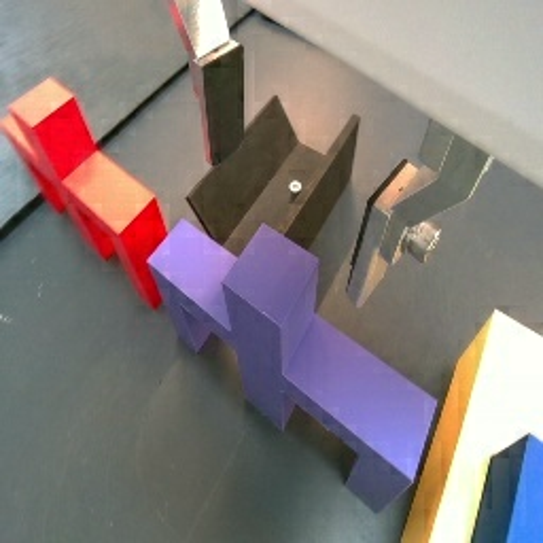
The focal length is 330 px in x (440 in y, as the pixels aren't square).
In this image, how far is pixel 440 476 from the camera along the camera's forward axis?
156mm

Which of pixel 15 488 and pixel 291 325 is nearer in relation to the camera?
pixel 291 325

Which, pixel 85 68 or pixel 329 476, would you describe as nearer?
pixel 329 476

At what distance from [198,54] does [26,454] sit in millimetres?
212

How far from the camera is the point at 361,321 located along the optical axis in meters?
0.241

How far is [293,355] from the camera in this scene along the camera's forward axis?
0.160 metres

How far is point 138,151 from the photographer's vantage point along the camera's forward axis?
33.9cm

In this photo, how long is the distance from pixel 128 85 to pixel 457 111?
37.3 centimetres

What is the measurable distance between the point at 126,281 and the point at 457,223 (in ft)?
0.903

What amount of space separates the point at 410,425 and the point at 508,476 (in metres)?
0.036

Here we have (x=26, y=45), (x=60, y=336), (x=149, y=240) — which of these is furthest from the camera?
(x=26, y=45)

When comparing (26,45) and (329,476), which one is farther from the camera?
(26,45)

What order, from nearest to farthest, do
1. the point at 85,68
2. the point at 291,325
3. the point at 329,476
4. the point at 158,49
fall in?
the point at 291,325 → the point at 329,476 → the point at 85,68 → the point at 158,49

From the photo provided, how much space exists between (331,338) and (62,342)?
20.2cm

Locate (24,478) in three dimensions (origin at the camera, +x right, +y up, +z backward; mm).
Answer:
(-149, -95, -204)

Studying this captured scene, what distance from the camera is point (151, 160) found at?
0.332 metres

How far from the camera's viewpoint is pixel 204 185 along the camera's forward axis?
0.260 meters

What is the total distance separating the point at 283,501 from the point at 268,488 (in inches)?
0.40

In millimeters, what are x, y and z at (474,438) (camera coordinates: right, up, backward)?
(96, -56, -151)

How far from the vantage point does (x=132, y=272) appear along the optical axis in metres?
0.232

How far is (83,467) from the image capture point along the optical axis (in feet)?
0.673

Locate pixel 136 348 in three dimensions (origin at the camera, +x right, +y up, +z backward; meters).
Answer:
(-0.093, -0.041, -0.240)

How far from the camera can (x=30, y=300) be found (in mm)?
264
